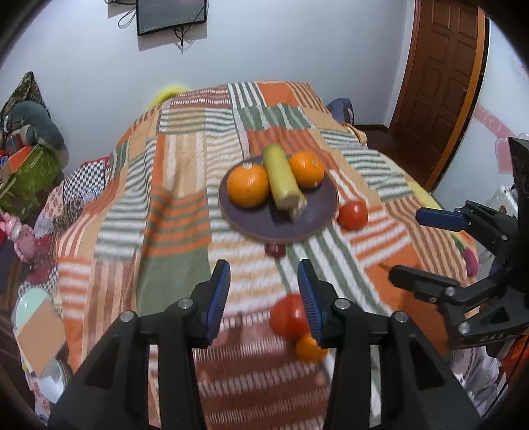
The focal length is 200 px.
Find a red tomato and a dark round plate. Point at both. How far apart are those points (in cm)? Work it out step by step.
Red tomato: pixel (353, 215), depth: about 27.4 cm
Dark round plate: pixel (310, 221), depth: about 29.8 cm
Gap across the image: about 5.9 cm
Depth gap = 29.8 - 27.4 = 2.4 cm
Total distance = sqrt(gap across the image^2 + depth gap^2) = sqrt(5.9^2 + 2.4^2) = 6.4 cm
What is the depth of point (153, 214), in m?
0.272
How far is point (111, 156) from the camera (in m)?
0.472
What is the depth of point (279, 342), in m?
0.187
